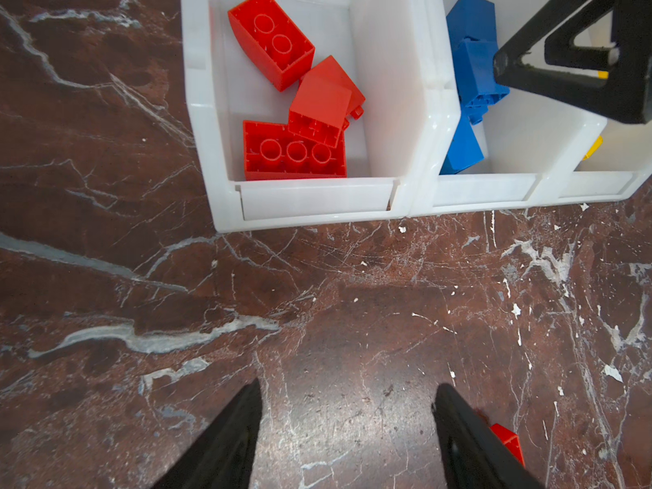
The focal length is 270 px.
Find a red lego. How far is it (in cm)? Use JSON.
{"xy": [320, 104], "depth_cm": 16.5}
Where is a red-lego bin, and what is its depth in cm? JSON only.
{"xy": [271, 39], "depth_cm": 18.0}
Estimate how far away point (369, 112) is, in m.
0.206
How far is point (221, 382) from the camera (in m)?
0.167
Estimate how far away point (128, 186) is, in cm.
16.5
